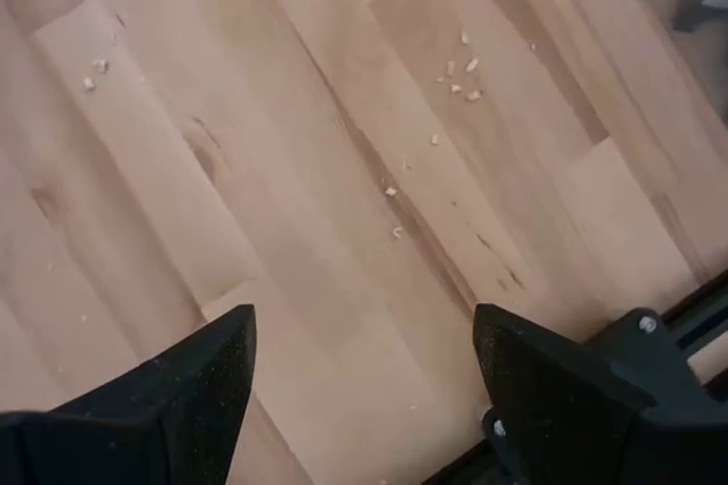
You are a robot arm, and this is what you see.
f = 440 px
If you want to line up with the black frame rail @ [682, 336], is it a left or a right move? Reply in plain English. I'd say right.
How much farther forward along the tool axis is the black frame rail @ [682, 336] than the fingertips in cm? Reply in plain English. 13.3 cm or so.
